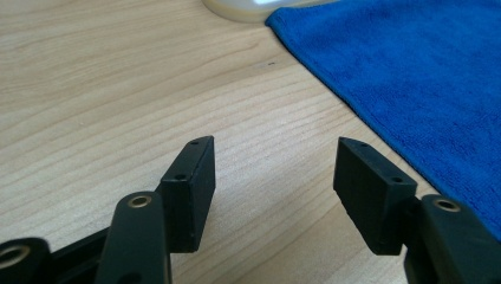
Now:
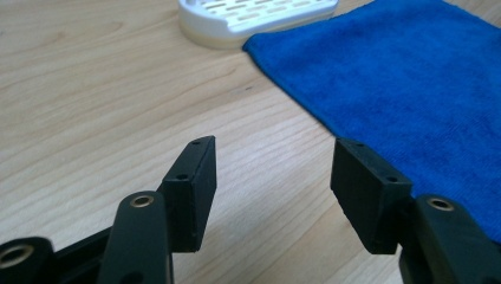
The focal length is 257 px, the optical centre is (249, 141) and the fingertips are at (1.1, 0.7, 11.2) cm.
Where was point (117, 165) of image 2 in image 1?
[137, 131]
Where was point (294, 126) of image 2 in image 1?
[318, 104]
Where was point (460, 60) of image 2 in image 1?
[490, 49]
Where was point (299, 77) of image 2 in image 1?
[324, 55]
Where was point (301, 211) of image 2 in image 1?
[319, 193]
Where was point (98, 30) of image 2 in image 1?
out of view
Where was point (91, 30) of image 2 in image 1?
out of view
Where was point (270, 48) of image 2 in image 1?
[295, 23]
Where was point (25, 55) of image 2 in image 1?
[41, 14]
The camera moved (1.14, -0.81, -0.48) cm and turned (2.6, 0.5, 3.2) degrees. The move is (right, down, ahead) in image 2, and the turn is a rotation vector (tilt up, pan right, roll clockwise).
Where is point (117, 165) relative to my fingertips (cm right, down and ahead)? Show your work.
Match in image 1: (137, 131)
Lens distortion: small
Without the rotation = (137, 131) rotated by (-2.6, -0.5, -3.2) degrees = (134, 149)
Shift in x = 134 − 117 = 17 px
Pixels from centre = 134 − 249 = -115 px
Depth = (focal length × move right − pixels from centre × move ahead) ÷ shift = (257 × 1.14 − (-115) × (-0.48)) ÷ 17 = (292.98 − 55.2) ÷ 17 = 237.78 ÷ 17 = 14.0 cm
Right of the camera = (x − centre x) × depth ÷ focal length = (117 − 249) × 14.0 ÷ 257 = -7.2 cm
Down from the camera = (y − centre y) × depth ÷ focal length = (165 − 141) × 14.0 ÷ 257 = 1.3 cm
From the fingertips = (right, down, depth) − fingertips = (-7.2, 1.3, 14.0) − (1.1, 0.7, 11.2) = (-8.3, 0.6, 2.8) cm
Is that point where the fingertips would close? no
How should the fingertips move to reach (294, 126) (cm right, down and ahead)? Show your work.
Match in image 1: (318, 104)
Lens distortion: small
Without the rotation = (318, 104) rotated by (-2.6, -0.5, -3.2) degrees = (313, 112)
Shift in x = 313 − 294 = 19 px
Pixels from centre = 313 − 249 = 64 px
Depth = (focal length × move right − pixels from centre × move ahead) ÷ shift = (257 × 1.14 − 64 × (-0.48)) ÷ 19 = (292.98 − (-30.72)) ÷ 19 = 323.7 ÷ 19 = 17.0 cm
Right of the camera = (x − centre x) × depth ÷ focal length = (294 − 249) × 17.0 ÷ 257 = 3.0 cm
Down from the camera = (y − centre y) × depth ÷ focal length = (126 − 141) × 17.0 ÷ 257 = -1.0 cm
From the fingertips = (right, down, depth) − fingertips = (3.0, -1.0, 17.0) − (1.1, 0.7, 11.2) = (1.9, -1.7, 5.8) cm
Is that point where the fingertips would close? no
